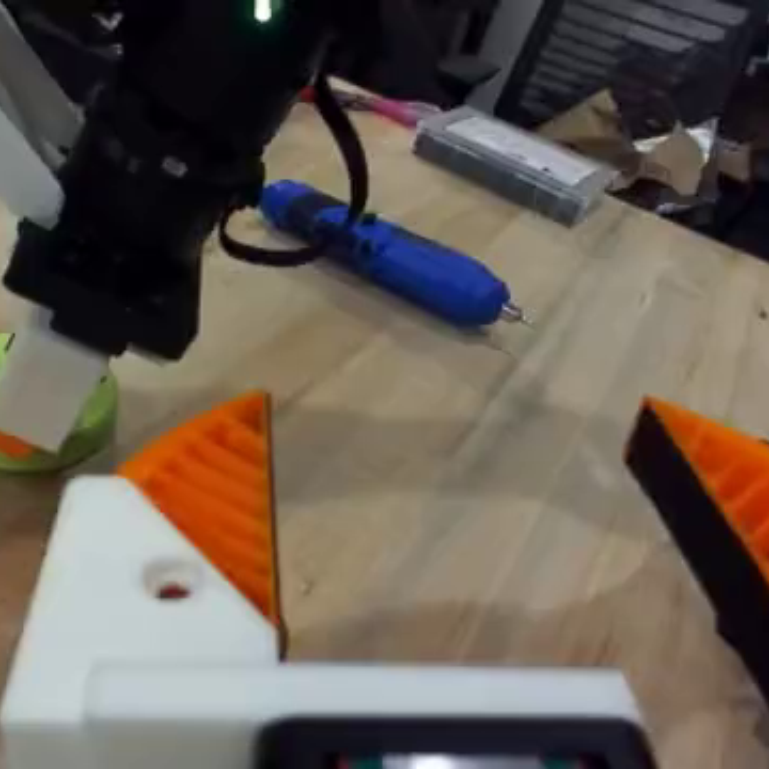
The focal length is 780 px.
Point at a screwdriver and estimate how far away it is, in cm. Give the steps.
Location: (411, 265)
Edge pixels: (383, 284), (409, 231)
Apparent size = √((409 − 383)² + (284 − 231)²) = 59 px
Real size ≈ 4.3 cm
Distance from the camera = focal length × real size / apparent size = 780 × 4.3 / 59 = 56.8 cm
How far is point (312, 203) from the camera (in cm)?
59.5
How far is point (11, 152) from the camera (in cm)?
24.4
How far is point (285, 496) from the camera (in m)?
0.394
